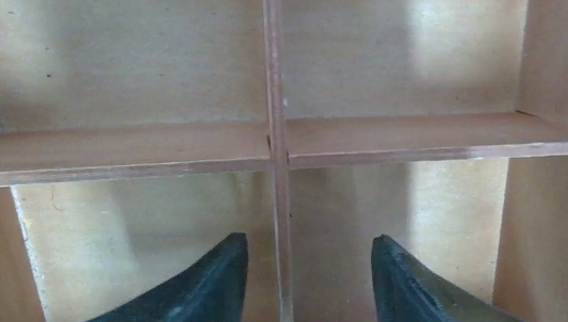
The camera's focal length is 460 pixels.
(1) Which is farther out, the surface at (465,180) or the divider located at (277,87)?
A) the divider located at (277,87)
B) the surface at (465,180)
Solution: B)
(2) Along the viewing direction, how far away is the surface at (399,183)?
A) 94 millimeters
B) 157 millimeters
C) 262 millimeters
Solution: B)
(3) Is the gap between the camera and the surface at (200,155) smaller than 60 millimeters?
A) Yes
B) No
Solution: B)
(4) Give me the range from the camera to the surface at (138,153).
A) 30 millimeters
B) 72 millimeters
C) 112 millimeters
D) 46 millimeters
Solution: C)
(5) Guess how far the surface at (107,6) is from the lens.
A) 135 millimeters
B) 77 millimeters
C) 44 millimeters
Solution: A)
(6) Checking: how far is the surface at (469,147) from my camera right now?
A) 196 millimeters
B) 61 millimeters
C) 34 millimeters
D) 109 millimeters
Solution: D)
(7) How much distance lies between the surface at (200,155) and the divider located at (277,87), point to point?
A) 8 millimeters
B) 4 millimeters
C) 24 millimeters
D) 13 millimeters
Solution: C)
